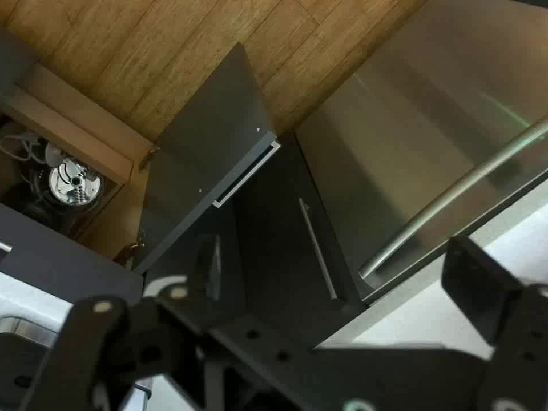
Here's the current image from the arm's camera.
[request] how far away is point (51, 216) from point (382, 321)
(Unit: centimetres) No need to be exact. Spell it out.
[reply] one hundred two centimetres
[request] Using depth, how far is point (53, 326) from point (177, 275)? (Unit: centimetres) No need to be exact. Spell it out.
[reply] thirty-six centimetres
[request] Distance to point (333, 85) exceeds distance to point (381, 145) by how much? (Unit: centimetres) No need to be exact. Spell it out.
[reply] forty-six centimetres
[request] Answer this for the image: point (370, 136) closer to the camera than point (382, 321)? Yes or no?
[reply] no
